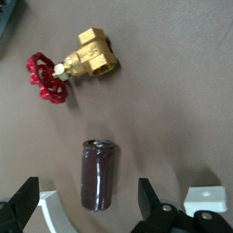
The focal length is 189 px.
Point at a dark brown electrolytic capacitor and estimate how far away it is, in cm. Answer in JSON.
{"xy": [98, 174], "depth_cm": 16.8}
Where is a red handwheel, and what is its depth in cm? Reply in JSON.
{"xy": [58, 95], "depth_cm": 17.6}
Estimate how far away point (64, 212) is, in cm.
23.0
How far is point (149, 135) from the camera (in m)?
0.17
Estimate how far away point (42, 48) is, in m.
0.21
